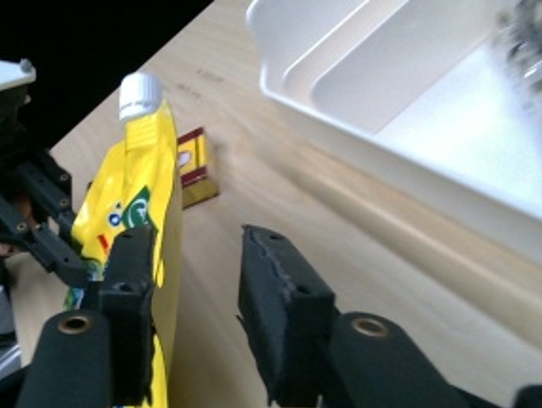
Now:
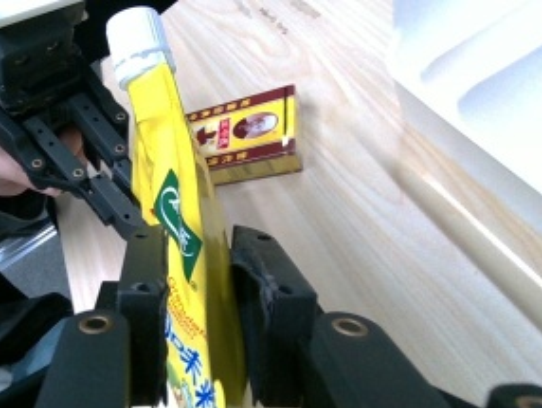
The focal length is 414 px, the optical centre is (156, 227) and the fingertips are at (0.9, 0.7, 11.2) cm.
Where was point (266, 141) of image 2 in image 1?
[187, 170]
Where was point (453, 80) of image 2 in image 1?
[303, 80]
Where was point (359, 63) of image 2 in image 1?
[256, 106]
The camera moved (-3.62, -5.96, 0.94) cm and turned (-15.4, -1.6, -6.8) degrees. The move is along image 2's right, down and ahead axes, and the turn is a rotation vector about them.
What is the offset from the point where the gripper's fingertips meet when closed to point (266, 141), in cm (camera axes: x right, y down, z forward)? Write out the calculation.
In image 1: (187, 170)
Lens distortion: small
Corrected for the turn = (187, 170) rotated by (15.4, 1.6, 6.8) degrees = (216, 54)
Parallax in y = 54 - 141 = -87 px
Pixels from centre = 54 - 227 = -173 px
Depth = (focal length * move down - pixels from centre * move ahead) / parallax = (414 * (-5.96) - (-173) * 0.94) / (-87) = (-2467.44 - (-162.62)) / (-87) = -2304.82 / (-87) = 26.5 cm
Right of the camera = (x - centre x) * depth / focal length = (266 - 156) * 26.5 / 414 = 7.0 cm
Down from the camera = (y - centre y) * depth / focal length = (141 - 227) * 26.5 / 414 = -5.5 cm
Offset = (right, down, depth) - fingertips = (7.0, -5.5, 26.5) - (0.9, 0.7, 11.2) = (6.1, -6.2, 15.3) cm
Between the fingers? no
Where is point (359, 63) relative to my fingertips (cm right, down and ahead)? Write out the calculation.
In image 1: (256, 106)
Lens distortion: small
Corrected for the turn = (256, 106) rotated by (15.4, 1.6, 6.8) degrees = (304, -14)
Parallax in y = -14 - 63 = -77 px
Pixels from centre = -14 - 227 = -241 px
Depth = (focal length * move down - pixels from centre * move ahead) / parallax = (414 * (-5.96) - (-241) * 0.94) / (-77) = (-2467.44 - (-226.54)) / (-77) = -2240.9 / (-77) = 29.1 cm
Right of the camera = (x - centre x) * depth / focal length = (359 - 156) * 29.1 / 414 = 14.3 cm
Down from the camera = (y - centre y) * depth / focal length = (63 - 227) * 29.1 / 414 = -11.5 cm
Offset = (right, down, depth) - fingertips = (14.3, -11.5, 29.1) - (0.9, 0.7, 11.2) = (13.4, -12.2, 17.9) cm
Between the fingers? no
